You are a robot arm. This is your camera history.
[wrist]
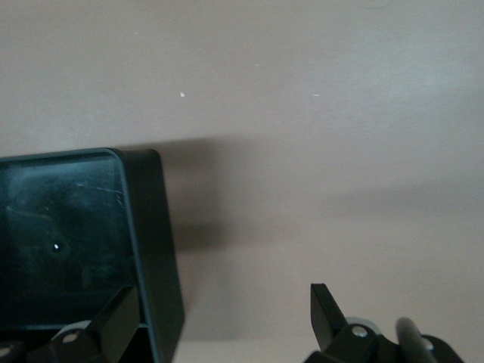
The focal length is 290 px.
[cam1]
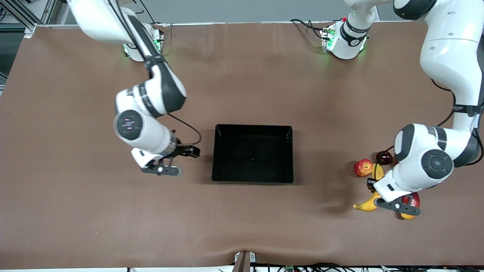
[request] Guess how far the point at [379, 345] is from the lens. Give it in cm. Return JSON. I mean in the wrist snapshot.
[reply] {"result_cm": 9.9}
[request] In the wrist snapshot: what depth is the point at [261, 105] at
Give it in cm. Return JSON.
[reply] {"result_cm": 30.0}
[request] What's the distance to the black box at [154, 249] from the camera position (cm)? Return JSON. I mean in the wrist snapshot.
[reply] {"result_cm": 26.1}
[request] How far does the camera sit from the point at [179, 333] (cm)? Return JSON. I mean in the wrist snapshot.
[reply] {"result_cm": 31.1}
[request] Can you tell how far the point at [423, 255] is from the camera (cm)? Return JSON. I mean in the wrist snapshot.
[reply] {"result_cm": 31.4}
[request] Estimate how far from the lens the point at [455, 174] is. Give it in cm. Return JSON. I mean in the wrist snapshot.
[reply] {"result_cm": 29.4}
